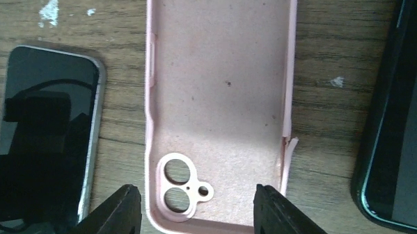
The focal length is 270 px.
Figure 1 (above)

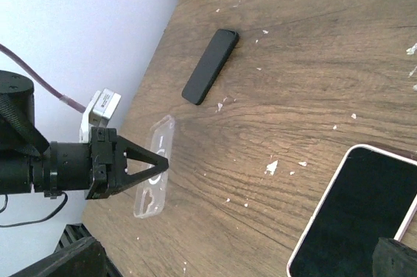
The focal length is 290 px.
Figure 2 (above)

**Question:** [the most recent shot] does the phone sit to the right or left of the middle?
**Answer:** right

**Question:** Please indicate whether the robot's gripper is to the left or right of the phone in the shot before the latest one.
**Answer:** right

